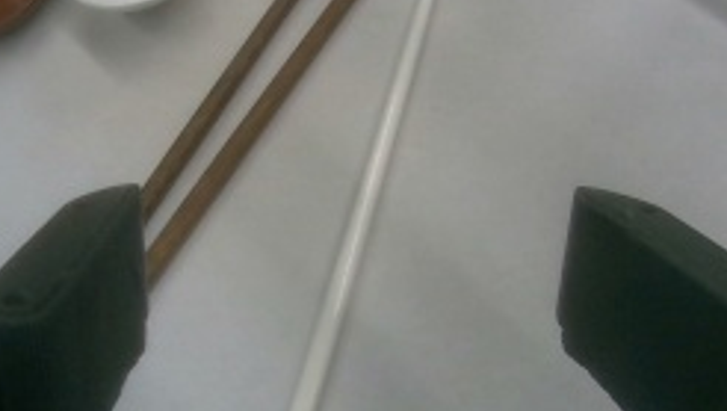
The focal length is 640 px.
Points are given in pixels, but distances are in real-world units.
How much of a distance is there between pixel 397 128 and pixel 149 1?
8.3 centimetres

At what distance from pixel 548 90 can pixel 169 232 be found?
0.12m

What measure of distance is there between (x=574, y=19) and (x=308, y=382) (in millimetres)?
139

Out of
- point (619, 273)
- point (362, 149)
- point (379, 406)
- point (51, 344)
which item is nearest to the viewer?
point (51, 344)

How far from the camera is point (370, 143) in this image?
0.636 ft

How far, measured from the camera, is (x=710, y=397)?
7.6 cm

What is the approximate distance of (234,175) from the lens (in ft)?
0.62

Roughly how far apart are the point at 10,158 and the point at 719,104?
8.47 inches

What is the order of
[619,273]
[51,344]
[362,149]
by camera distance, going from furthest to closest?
[362,149], [619,273], [51,344]

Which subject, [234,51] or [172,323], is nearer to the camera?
[172,323]

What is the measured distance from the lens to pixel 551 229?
18.8cm

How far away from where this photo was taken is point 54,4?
20.4 cm

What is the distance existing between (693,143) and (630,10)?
4.7cm

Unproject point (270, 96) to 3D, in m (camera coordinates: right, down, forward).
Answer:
(-0.029, -0.034, 0.195)

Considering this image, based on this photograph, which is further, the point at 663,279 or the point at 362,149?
the point at 362,149

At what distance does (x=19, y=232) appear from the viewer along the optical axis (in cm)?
18.0

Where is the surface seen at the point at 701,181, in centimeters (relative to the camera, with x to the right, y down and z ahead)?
(9.6, -0.7, 19.4)

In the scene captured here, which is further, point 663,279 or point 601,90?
point 601,90

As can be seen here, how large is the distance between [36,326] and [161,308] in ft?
0.39

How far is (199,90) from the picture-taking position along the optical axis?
0.645ft

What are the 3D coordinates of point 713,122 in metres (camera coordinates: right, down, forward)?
(0.103, -0.025, 0.200)

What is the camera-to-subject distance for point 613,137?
0.648 ft

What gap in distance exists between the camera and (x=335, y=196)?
0.19 m
